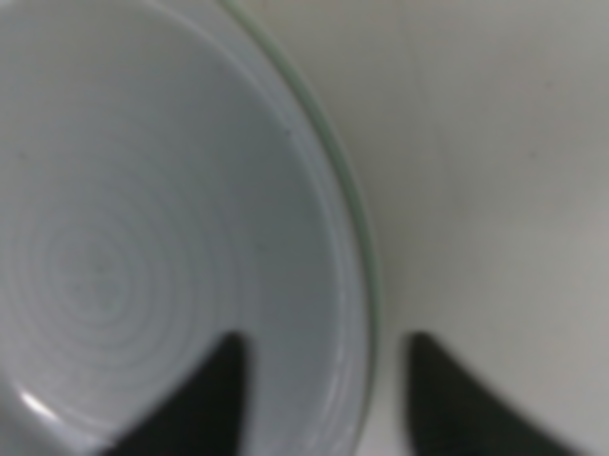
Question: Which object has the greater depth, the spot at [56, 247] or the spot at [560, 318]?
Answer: Farther: the spot at [56, 247]

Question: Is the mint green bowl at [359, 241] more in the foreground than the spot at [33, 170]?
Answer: Yep

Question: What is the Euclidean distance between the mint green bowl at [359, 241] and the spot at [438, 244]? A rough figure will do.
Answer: Straight line: 0.02 metres.

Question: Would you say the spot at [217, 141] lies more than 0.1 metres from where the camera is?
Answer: Yep

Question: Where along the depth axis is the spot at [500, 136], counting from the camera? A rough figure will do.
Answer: I'd estimate 0.14 metres.

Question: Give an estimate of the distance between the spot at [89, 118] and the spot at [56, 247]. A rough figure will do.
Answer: Around 0.04 metres.

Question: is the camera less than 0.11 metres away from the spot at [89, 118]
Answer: Nope

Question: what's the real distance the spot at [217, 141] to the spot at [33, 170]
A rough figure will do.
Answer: ~0.07 metres

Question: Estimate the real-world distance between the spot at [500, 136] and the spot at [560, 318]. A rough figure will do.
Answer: About 0.05 metres.

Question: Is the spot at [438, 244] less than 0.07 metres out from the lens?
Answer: Nope

